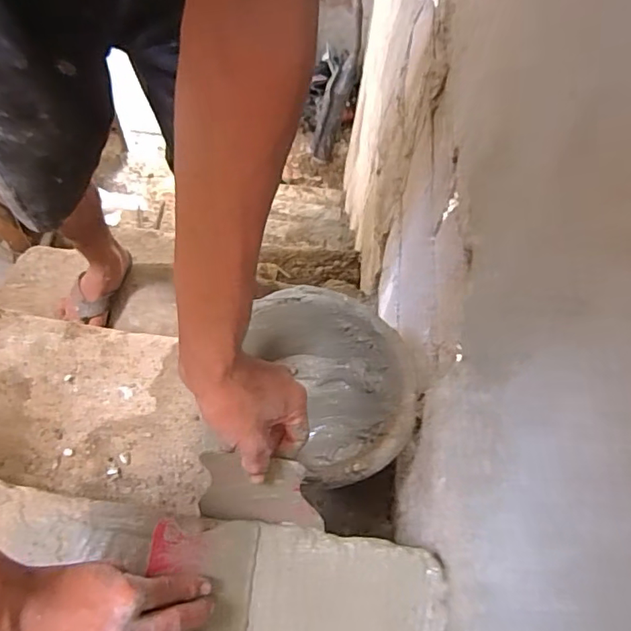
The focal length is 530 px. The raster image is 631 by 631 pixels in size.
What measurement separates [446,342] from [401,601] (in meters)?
0.302

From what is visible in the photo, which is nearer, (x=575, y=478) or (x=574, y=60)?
(x=575, y=478)

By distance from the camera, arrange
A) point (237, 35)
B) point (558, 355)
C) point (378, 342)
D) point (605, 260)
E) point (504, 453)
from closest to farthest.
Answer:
1. point (237, 35)
2. point (605, 260)
3. point (558, 355)
4. point (504, 453)
5. point (378, 342)

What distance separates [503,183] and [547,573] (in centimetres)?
32.7

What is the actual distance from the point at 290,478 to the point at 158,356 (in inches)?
16.66

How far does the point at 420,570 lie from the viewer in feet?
1.686

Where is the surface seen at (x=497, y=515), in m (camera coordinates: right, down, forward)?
(0.132, 0.150, 0.431)

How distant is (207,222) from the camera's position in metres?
0.362

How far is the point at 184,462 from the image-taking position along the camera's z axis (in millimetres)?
750

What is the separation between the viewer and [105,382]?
0.792 meters

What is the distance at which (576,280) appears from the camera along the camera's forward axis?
370 millimetres

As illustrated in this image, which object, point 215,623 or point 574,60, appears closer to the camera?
point 574,60

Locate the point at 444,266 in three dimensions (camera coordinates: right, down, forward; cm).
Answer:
(16.1, -6.6, 72.5)

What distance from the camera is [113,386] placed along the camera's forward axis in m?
0.790

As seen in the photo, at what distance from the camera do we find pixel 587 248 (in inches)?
14.20

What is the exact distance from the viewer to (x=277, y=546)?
0.509 meters

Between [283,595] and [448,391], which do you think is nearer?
[283,595]

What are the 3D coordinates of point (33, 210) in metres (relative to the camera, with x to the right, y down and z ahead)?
(-0.402, -0.149, 0.688)

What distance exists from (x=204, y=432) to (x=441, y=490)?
353 millimetres

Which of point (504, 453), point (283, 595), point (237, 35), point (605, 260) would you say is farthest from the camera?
point (283, 595)

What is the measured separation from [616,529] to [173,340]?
67.7 centimetres

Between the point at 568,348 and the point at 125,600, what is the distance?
353 millimetres

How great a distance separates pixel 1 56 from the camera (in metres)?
0.513
